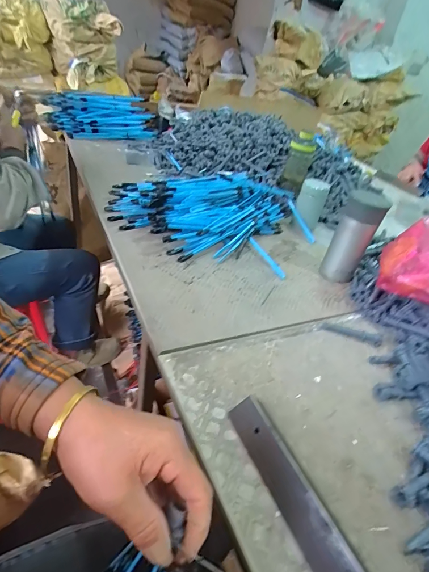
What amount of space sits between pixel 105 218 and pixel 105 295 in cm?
80.7

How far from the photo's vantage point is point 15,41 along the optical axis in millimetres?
1670

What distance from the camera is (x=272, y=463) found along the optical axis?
1.144 ft

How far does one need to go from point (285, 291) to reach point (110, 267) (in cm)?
114.0

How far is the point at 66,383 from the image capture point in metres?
0.246

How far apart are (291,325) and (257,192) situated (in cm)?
39.0

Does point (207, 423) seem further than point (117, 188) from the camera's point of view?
No

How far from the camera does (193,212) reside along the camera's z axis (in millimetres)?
714

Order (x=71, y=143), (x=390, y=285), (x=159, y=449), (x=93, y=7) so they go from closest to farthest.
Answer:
(x=159, y=449)
(x=390, y=285)
(x=71, y=143)
(x=93, y=7)

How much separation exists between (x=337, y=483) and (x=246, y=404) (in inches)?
4.78

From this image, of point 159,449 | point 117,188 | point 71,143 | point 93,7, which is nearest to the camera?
point 159,449

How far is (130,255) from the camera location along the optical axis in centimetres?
62.8

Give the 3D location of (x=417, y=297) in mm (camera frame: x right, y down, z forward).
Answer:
(346, 20, 583)

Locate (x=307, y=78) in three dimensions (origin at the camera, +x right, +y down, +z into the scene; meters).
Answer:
(0.662, -1.485, 2.442)

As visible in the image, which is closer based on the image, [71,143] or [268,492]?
[268,492]

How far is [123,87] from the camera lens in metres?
2.124

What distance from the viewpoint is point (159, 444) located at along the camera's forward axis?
8.85 inches

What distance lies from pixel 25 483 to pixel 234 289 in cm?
63.5

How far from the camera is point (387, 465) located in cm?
38.3

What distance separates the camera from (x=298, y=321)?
56.4 cm

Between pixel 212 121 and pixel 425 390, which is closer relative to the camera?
pixel 425 390

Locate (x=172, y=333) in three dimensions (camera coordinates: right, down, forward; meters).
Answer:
(-0.059, 0.066, 0.482)

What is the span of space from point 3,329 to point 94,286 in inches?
30.36
